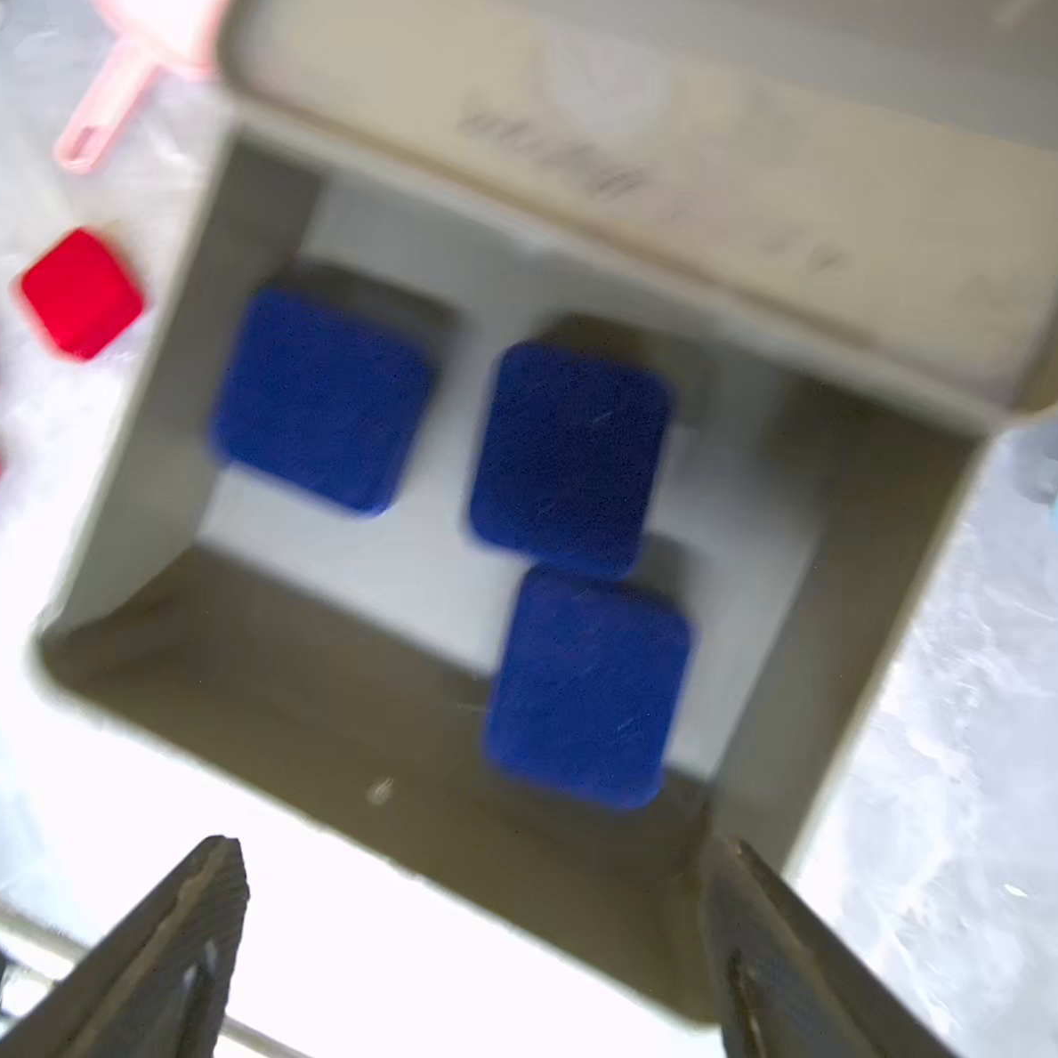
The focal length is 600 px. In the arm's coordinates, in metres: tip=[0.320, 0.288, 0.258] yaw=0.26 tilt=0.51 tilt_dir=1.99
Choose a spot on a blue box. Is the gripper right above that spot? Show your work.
Blue box: pixel (600, 644)
Going straight down, the gripper lands at: (487, 723)
Gap right in the image: about 0.032 m
Gap up in the image: about 0.023 m
Image right, in the arm's axes = (cos(yaw), sin(yaw)) = (cos(0.26), sin(0.26)) = (0.966, 0.257)
Image up, in the arm's axes = (-sin(yaw), cos(yaw)) = (-0.257, 0.966)
Move = gap right * image right + gap up * image up = 0.032 * (0.966, 0.257) + 0.023 * (-0.257, 0.966) = (0.025, 0.030) m
Goal = tip + move = (0.320, 0.288) + (0.025, 0.030) = (0.345, 0.318) m
Distance to move = sqrt(0.025^2 + 0.030^2) = 0.039 m
Lined up (within 0.02 m)? 0.039 >= 0.02, so no
